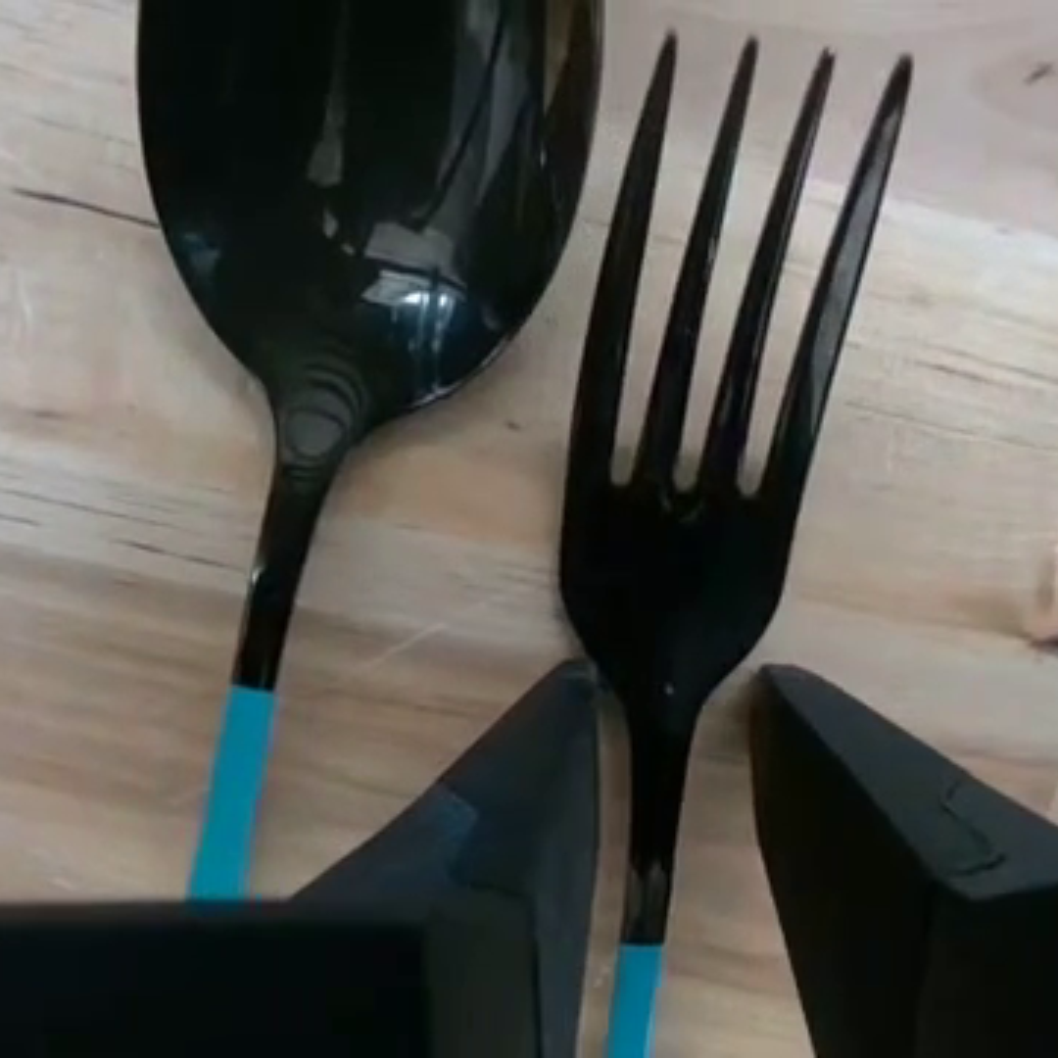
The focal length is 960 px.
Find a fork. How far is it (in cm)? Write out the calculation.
Pixel: (674, 553)
Edges: (564, 506), (786, 563)
Size in the image = √((786 − 564)² + (563 − 506)²) = 229 px
Real size ≈ 2.5 cm
Depth = focal length × real size / size in the image = 960 × 2.5 / 229 = 10.5 cm
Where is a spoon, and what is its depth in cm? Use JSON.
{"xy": [368, 127], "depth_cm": 8.4}
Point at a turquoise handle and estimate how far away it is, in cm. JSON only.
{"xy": [218, 877], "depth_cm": 10.9}
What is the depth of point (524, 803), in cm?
6.9
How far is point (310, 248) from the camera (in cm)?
8.8
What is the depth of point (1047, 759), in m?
0.113
